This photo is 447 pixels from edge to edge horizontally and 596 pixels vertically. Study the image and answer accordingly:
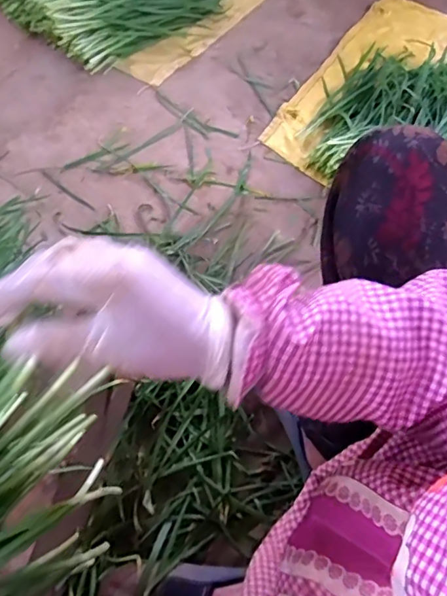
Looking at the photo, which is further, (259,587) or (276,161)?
(276,161)

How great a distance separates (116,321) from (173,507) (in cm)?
47.8

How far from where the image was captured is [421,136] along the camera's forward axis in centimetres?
42.6

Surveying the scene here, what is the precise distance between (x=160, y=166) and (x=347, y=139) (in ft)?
1.10

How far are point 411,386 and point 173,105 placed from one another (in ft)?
2.53

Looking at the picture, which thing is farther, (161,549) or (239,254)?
(239,254)

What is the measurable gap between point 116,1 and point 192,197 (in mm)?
429

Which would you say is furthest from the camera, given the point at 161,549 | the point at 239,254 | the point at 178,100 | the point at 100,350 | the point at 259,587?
the point at 178,100

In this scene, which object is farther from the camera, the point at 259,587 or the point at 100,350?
the point at 259,587

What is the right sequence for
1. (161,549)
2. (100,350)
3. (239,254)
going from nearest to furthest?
1. (100,350)
2. (161,549)
3. (239,254)

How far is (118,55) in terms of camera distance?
940mm

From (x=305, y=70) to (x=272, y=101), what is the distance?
4.07 inches

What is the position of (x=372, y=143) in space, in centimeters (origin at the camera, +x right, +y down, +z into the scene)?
(13.7, -14.3, 43.7)

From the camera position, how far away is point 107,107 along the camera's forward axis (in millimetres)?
914

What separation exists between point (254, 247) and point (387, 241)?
1.351ft

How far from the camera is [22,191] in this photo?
847mm

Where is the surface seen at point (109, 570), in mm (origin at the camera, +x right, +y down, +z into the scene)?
(-136, 321, 629)

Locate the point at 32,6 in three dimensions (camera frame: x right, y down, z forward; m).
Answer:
(-0.369, -0.565, 0.897)

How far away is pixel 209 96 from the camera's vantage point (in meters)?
0.93

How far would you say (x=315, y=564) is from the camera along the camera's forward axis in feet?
1.11

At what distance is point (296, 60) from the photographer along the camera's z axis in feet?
3.19

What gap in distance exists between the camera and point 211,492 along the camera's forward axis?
0.67m

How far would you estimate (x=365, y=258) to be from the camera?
442 mm
